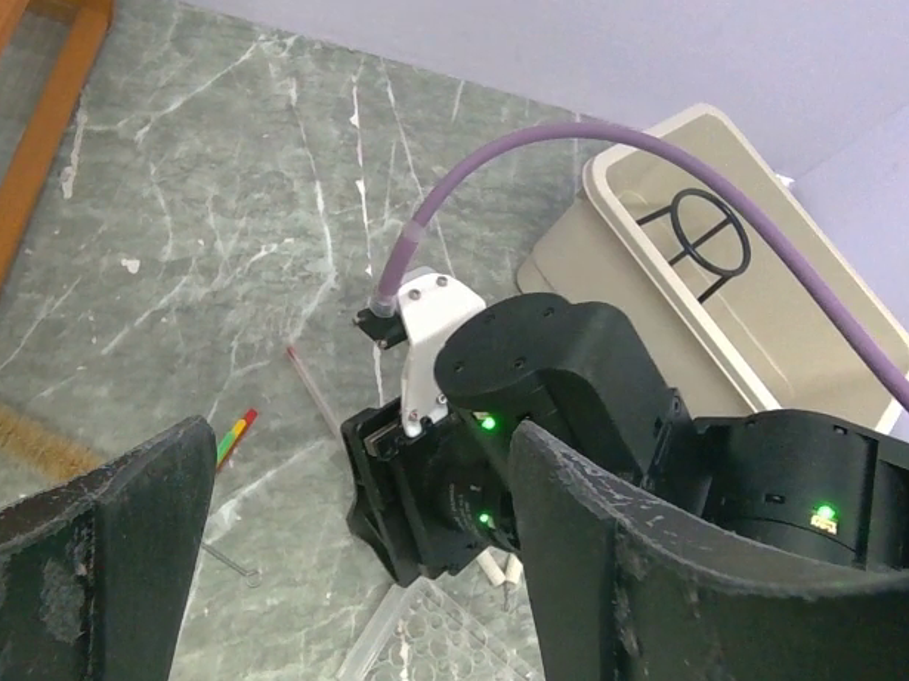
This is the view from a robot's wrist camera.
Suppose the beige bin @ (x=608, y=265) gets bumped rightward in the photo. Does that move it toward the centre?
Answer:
no
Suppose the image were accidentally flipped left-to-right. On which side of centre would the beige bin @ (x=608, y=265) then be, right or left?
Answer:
left
